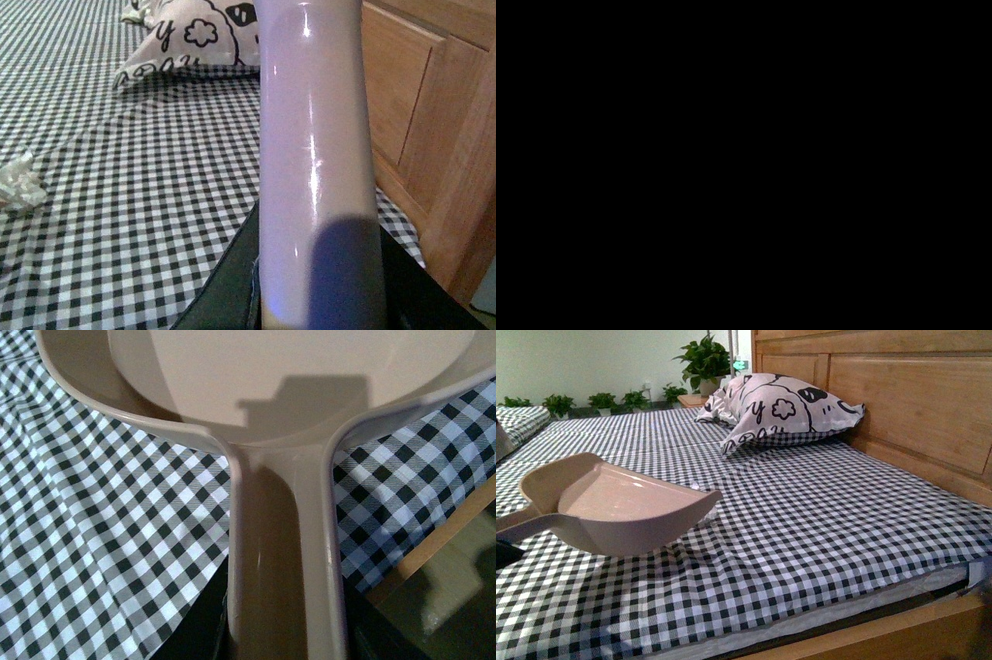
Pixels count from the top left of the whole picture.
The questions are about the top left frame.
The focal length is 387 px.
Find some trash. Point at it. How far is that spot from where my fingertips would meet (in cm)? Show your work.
Where the fingertips would meet: at (303, 210), depth ~ 10.0 cm
Trash: at (16, 177), depth ~ 51.2 cm
Forward = object depth - fingertip depth = 51.2 - 10.0 = 41.2 cm
Right of the fingertips ~ -35.2 cm
Down from the fingertips ~ 5.0 cm
Distance = sqrt(forward**2 + right**2 + down**2) = sqrt(41.2**2 + (-35.2)**2 + 5.0**2) = 54.4 cm
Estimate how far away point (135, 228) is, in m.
0.49
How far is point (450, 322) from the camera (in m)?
0.06
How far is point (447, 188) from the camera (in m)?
0.43
